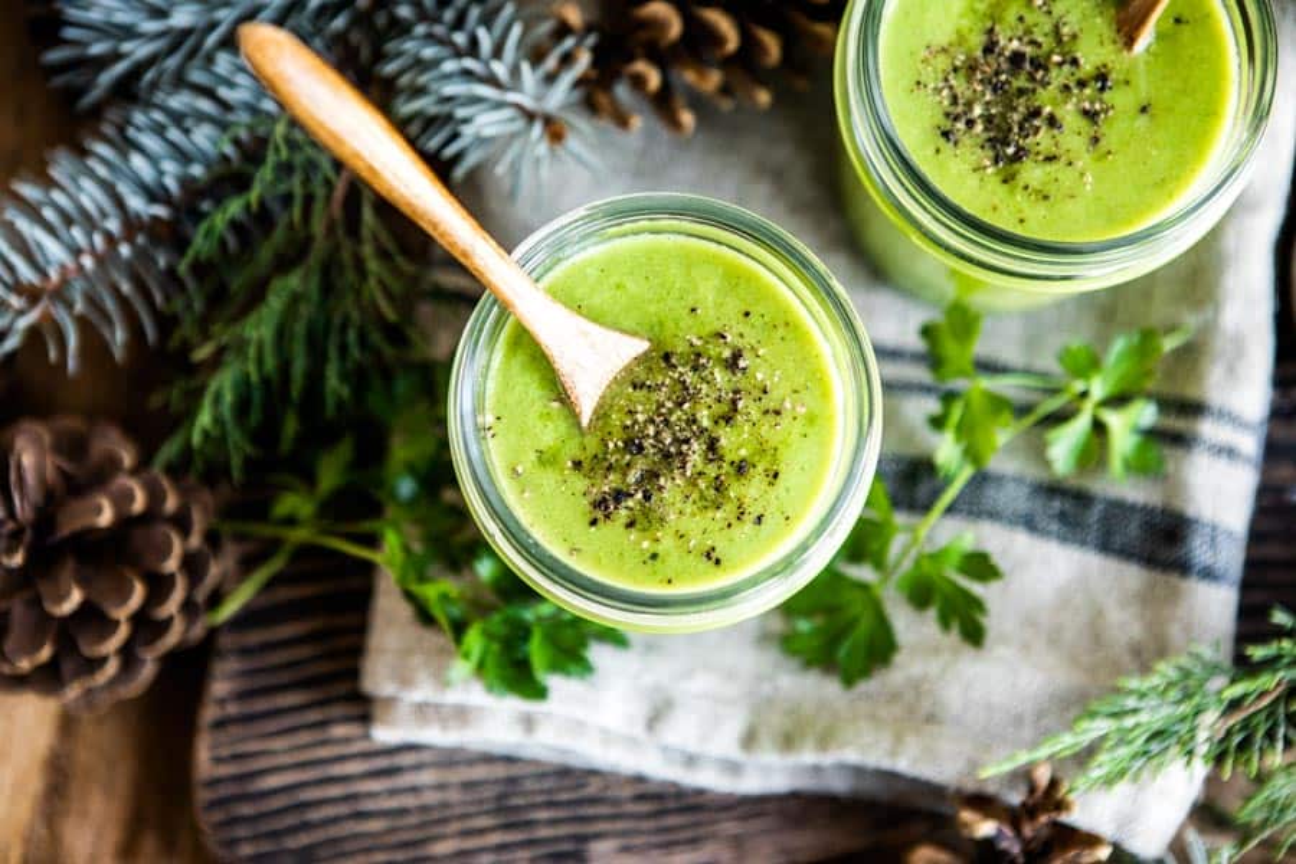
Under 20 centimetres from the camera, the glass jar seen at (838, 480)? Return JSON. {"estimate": false}
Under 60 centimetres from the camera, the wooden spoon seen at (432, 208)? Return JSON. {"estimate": true}
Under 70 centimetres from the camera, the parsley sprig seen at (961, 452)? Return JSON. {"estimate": true}
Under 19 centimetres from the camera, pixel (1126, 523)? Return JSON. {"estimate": false}
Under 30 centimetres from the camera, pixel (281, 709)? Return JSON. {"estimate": false}
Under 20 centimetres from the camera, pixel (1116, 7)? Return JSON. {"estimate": false}
